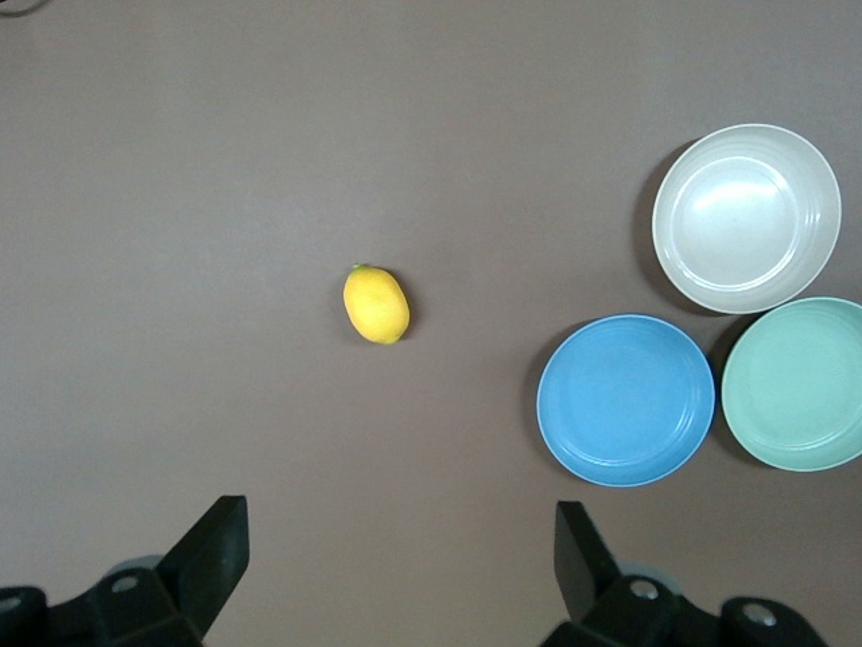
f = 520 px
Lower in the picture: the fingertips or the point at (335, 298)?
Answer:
the fingertips
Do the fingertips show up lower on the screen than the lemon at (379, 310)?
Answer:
yes
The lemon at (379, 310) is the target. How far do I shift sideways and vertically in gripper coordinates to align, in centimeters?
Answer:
4.8 cm to the left; 4.8 cm up
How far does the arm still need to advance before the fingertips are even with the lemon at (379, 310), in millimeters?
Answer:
382 mm
